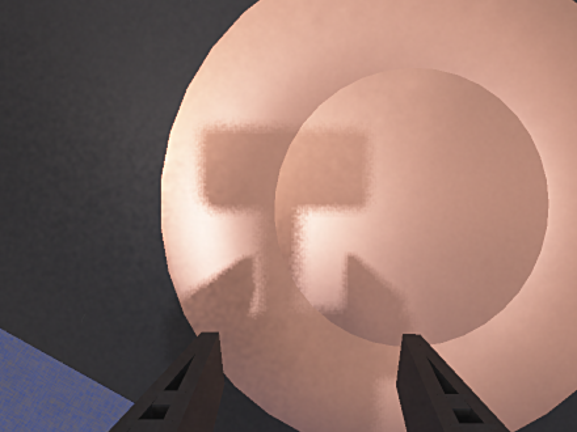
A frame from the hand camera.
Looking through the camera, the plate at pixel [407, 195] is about 19.3 cm away.
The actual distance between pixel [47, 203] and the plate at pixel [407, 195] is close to 19.2 cm.
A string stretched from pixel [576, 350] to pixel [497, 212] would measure 8.7 cm.
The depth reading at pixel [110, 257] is 19.7 cm.
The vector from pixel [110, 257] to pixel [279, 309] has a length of 9.5 cm.
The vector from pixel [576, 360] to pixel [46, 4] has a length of 33.9 cm.
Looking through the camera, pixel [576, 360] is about 18.8 cm away.
